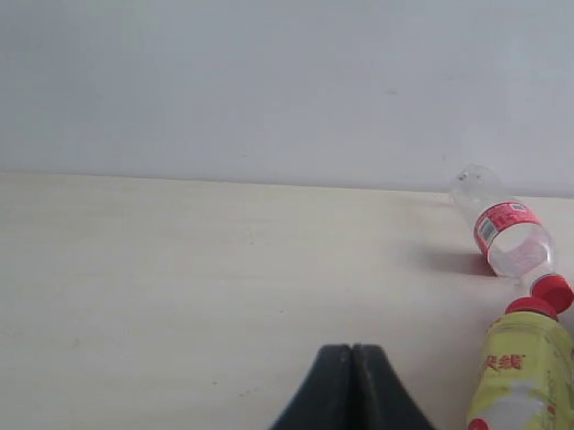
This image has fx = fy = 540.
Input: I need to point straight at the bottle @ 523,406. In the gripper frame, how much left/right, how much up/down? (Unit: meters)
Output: right by 0.096 meters and down by 0.125 meters
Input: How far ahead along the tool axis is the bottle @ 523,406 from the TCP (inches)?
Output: 6.2 inches
